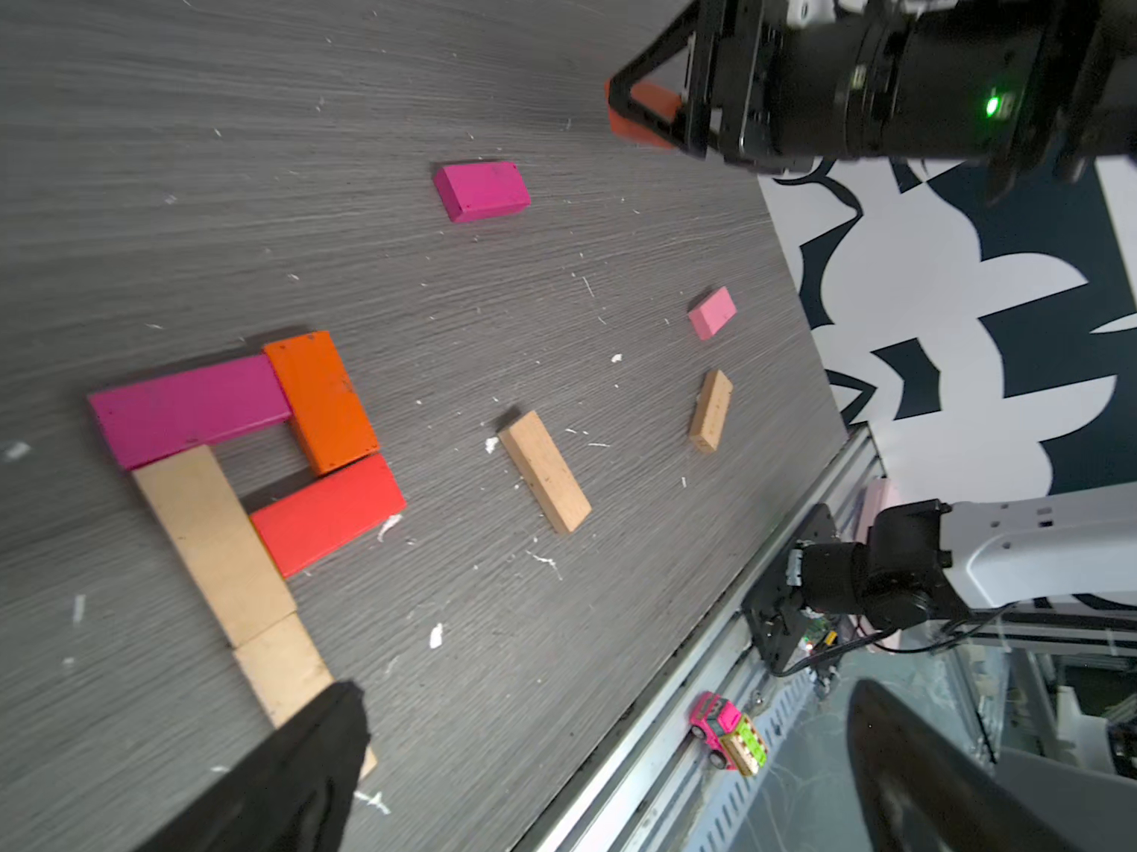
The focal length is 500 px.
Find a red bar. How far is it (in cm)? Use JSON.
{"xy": [326, 512], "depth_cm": 22.8}
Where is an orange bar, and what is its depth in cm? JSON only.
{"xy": [320, 402], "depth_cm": 23.7}
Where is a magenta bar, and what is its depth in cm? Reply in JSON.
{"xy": [190, 411], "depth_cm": 20.3}
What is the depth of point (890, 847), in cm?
8.1
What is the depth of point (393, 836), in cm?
23.4
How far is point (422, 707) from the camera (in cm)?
25.4
